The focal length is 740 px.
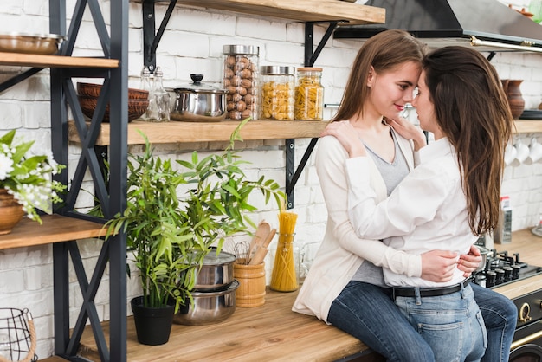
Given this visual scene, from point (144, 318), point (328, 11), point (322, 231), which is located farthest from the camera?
point (322, 231)

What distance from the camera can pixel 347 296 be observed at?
2305 mm

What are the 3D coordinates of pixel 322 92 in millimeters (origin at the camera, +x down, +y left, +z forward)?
(-311, -180, 2578)

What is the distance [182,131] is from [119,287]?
475 mm

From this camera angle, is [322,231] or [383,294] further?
[322,231]

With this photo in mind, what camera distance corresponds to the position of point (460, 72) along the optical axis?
6.95 feet

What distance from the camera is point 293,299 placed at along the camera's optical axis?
8.58 ft

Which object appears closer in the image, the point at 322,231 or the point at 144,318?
the point at 144,318

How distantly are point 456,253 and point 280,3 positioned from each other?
0.93m

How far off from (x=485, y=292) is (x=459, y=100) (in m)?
0.79

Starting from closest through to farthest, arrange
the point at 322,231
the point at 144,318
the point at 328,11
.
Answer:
the point at 144,318 → the point at 328,11 → the point at 322,231

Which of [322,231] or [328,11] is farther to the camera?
[322,231]

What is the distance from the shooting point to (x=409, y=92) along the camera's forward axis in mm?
2387

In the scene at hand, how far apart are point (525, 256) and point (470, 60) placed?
1623 millimetres

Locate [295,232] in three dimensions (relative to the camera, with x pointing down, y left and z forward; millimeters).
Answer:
(201, -96, 2873)

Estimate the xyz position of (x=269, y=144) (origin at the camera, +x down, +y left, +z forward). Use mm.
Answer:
(-136, 5, 2715)

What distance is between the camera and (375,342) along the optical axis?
85.9 inches

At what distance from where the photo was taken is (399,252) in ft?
7.27

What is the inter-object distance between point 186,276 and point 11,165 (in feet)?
1.94

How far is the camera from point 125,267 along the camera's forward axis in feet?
6.13

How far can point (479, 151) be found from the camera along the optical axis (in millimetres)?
2104

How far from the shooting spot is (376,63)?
2.38 metres

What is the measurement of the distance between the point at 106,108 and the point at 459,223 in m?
1.06
